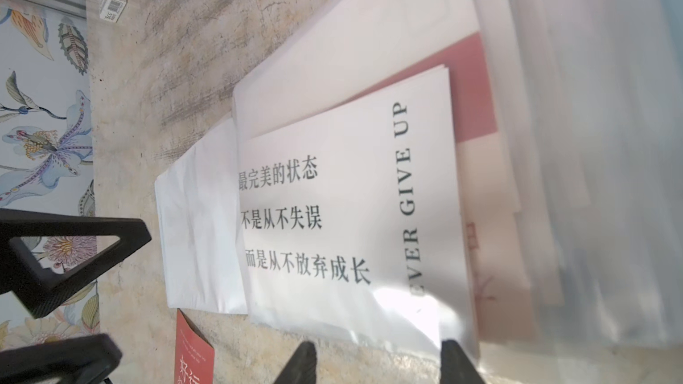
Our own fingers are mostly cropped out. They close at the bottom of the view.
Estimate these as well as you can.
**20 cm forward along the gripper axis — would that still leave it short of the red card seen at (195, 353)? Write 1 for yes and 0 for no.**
0

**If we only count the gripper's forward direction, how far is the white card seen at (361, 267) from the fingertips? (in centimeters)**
3.5

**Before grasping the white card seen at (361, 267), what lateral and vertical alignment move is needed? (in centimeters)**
left 0.7, then up 0.7

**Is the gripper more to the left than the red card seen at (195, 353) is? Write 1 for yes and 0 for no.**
0

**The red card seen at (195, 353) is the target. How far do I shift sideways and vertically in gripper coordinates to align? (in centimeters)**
left 19.0, then down 19.0

